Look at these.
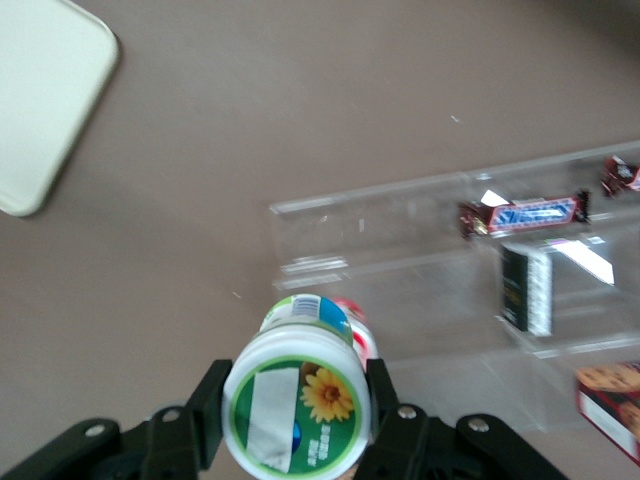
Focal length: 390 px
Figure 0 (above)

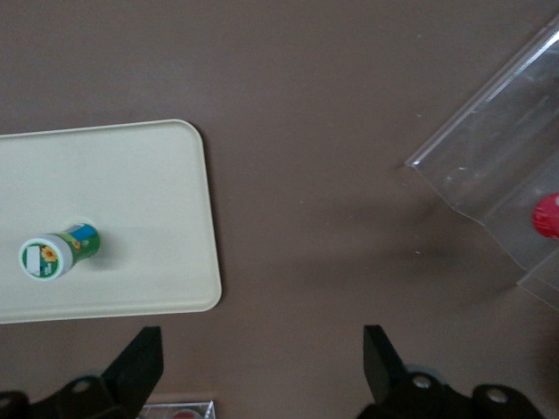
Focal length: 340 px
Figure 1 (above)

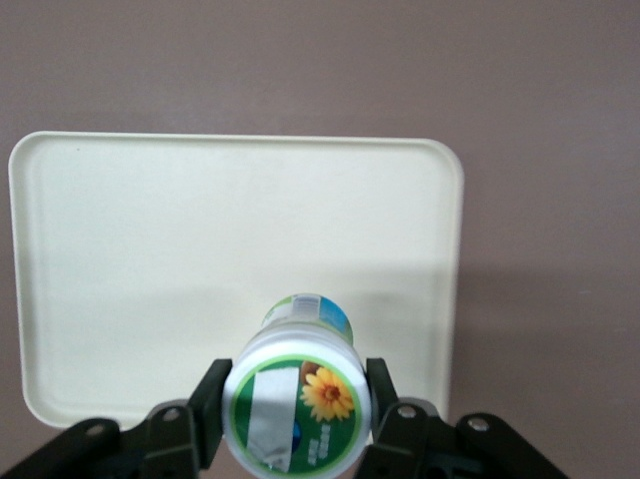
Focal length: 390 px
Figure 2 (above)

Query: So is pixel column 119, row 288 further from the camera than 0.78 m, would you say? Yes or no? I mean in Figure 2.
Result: No.
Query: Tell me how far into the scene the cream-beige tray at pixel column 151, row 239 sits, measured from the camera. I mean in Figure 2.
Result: Looks like 0.342 m.
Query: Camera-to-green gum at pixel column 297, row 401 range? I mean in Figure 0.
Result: The green gum at pixel column 297, row 401 sits about 0.130 m away.
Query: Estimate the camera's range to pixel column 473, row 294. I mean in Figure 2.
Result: It's about 0.336 m away.
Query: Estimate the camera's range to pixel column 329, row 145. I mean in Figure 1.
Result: It's 0.448 m away.
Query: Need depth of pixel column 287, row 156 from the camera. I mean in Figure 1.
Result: The camera is 0.453 m from pixel column 287, row 156.
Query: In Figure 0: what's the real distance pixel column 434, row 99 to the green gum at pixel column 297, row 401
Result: Close to 0.425 m.
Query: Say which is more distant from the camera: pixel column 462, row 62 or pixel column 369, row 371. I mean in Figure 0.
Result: Probably pixel column 462, row 62.
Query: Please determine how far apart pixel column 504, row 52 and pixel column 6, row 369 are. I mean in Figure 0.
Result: approx 0.757 m
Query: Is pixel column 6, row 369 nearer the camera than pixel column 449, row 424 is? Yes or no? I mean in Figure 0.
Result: No.
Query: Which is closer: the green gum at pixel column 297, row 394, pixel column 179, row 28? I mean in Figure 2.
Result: The green gum at pixel column 297, row 394 is in front.
